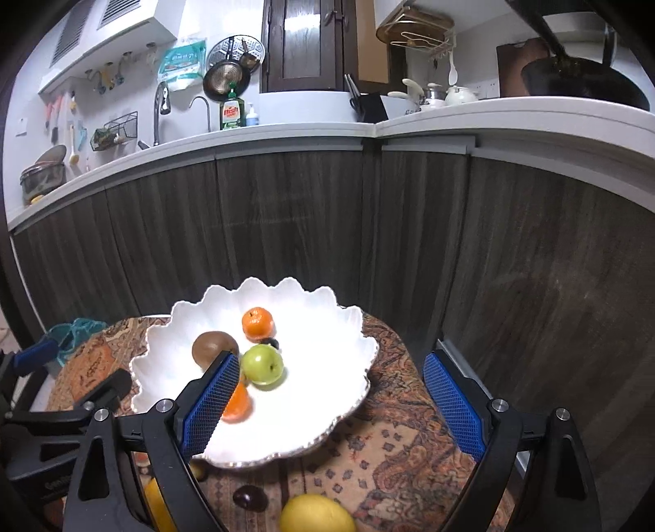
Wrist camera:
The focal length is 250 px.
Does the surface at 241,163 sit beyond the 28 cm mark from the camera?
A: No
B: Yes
B
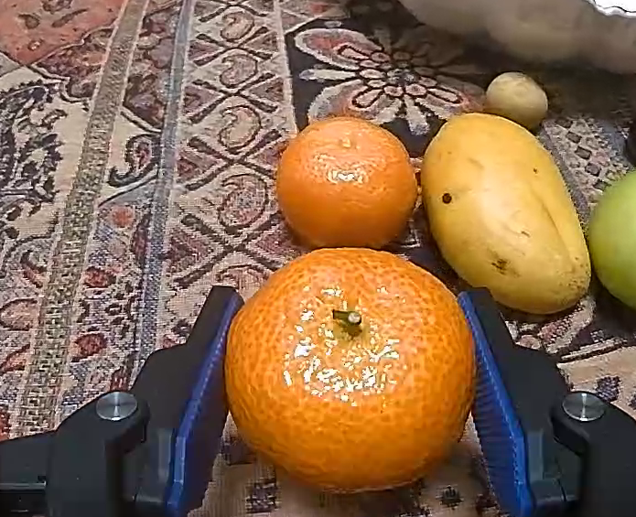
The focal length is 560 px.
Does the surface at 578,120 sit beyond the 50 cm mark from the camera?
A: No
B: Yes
A
